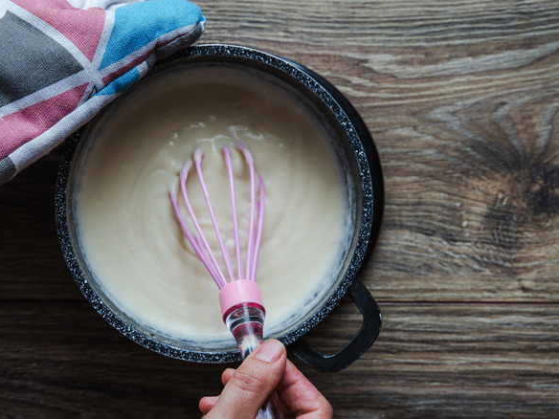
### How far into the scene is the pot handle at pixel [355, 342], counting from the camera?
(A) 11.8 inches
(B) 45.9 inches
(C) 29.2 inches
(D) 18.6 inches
(D) 18.6 inches

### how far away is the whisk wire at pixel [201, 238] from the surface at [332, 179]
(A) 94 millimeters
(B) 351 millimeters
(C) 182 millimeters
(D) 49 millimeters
(A) 94 millimeters

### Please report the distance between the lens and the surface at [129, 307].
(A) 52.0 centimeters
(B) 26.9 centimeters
(A) 52.0 centimeters

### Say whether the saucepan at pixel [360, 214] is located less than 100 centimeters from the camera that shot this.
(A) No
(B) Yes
(B) Yes

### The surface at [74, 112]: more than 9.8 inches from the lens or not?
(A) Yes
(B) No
(A) Yes

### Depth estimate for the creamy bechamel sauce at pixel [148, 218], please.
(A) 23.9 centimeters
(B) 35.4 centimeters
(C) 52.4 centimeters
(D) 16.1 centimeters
(C) 52.4 centimeters

